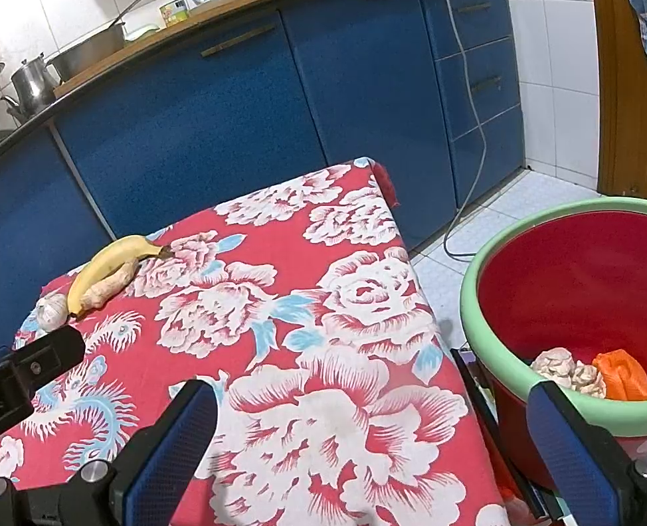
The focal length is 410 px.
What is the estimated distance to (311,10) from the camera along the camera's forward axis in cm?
71.4

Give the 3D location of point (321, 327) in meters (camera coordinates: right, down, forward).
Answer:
(-0.002, 0.049, 0.309)

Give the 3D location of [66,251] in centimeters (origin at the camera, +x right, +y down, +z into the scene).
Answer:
(-47.8, -2.3, 64.5)

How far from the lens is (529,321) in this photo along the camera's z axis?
16.38 inches

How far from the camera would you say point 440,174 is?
110.0cm

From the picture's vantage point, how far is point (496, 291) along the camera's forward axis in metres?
0.359

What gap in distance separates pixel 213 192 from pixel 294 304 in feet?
1.643

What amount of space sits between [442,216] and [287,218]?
81.6 cm

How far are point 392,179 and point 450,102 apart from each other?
277mm

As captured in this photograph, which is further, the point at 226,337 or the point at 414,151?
the point at 414,151

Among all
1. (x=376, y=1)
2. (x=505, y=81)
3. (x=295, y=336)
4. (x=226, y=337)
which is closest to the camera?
(x=295, y=336)

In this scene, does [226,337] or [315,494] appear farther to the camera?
[226,337]

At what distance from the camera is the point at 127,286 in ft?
1.531

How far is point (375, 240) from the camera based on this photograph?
372 mm

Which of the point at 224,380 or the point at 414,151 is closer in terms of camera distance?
the point at 224,380

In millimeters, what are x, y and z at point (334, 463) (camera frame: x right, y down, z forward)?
(4, 116, 218)

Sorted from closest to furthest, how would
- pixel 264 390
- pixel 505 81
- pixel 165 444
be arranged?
pixel 165 444
pixel 264 390
pixel 505 81

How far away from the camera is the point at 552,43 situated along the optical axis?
38.05 inches

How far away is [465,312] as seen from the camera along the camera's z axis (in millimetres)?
289

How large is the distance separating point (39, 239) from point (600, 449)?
79.5cm

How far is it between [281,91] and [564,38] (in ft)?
2.841

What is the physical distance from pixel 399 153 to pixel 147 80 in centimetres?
62.6

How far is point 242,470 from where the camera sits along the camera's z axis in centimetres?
23.2
